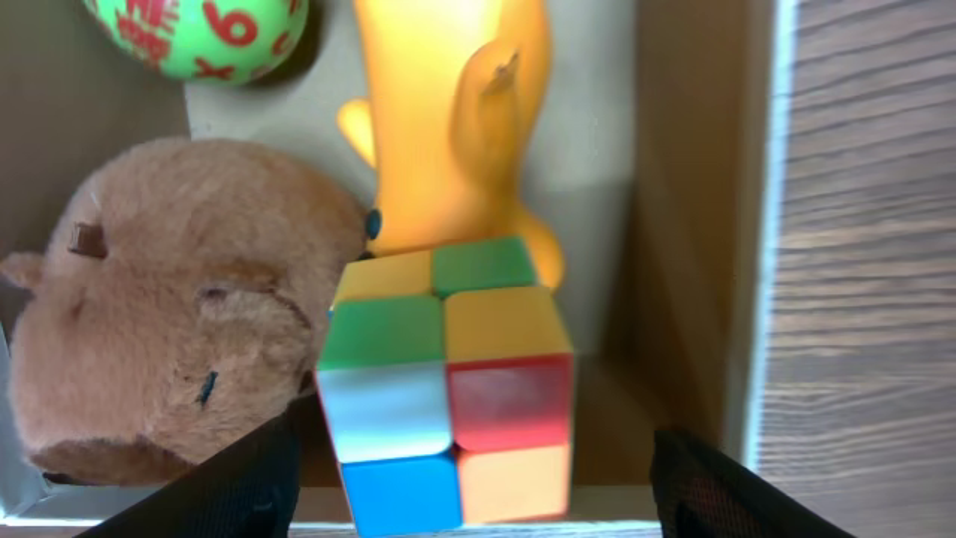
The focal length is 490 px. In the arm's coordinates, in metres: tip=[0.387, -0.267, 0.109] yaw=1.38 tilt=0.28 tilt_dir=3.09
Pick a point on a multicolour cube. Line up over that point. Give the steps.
Multicolour cube: pixel (450, 390)
Going straight down, the gripper lands at: (475, 440)
Error right in the picture: about -0.004 m
Error up in the picture: about 0.012 m
Picture right, in the arm's axes = (cos(yaw), sin(yaw)) = (cos(1.38), sin(1.38)) = (0.190, 0.982)
Picture up, in the arm's axes = (-sin(yaw), cos(yaw)) = (-0.982, 0.190)
Move = error right * picture right + error up * picture up = -0.004 * (0.190, 0.982) + 0.012 * (-0.982, 0.190) = (-0.013, -0.002) m
Goal = tip + move = (0.387, -0.267) + (-0.013, -0.002) = (0.374, -0.269) m
Distance to move = sqrt((-0.013)^2 + (-0.002)^2) = 0.013 m
Lined up already (within 0.02 m)? 0.013 < 0.02, so yes
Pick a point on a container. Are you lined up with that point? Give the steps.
Container: pixel (764, 224)
Going straight down, the gripper lands at: (475, 440)
Error right in the picture: about 0.058 m
Error up in the picture: about 0.043 m
Picture right, in the arm's axes = (cos(yaw), sin(yaw)) = (cos(1.38), sin(1.38)) = (0.190, 0.982)
Picture up, in the arm's axes = (-sin(yaw), cos(yaw)) = (-0.982, 0.190)
Move = error right * picture right + error up * picture up = 0.058 * (0.190, 0.982) + 0.043 * (-0.982, 0.190) = (-0.031, 0.065) m
Goal = tip + move = (0.387, -0.267) + (-0.031, 0.065) = (0.356, -0.202) m
Distance to move = sqrt((-0.031)^2 + 0.065^2) = 0.072 m
Lined up (within 0.02 m)? 0.072 >= 0.02, so no
